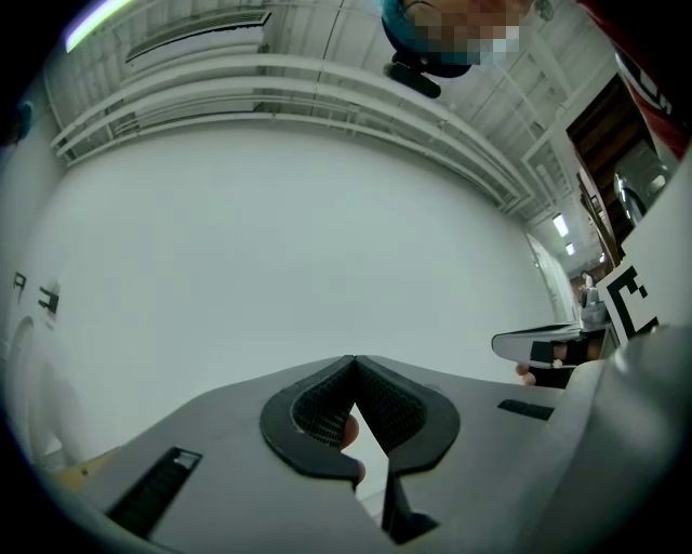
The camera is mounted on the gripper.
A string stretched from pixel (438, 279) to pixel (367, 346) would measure 19 in.
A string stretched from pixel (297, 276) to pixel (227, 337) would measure 11 in.
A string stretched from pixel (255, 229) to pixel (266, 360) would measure 18 in.
